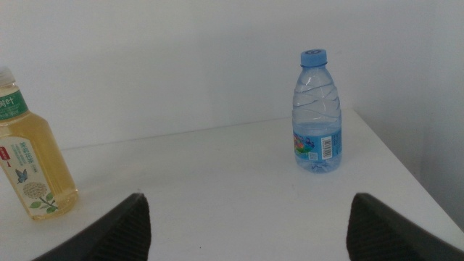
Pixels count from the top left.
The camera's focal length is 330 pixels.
**Question:** Which edge of the photo, left or right, is the blue-capped bottle seen at (316, 113) farther from?
**Answer:** left

**Question:** Starting at the yellow tea bottle seen at (34, 167) in the picture, which direction, left or right, leads horizontally to the blue-capped bottle seen at (316, 113)?
**Answer:** right

**Question:** Moving the yellow tea bottle seen at (34, 167) which way, right or left, would make it less off-centre in the picture?
**Answer:** right

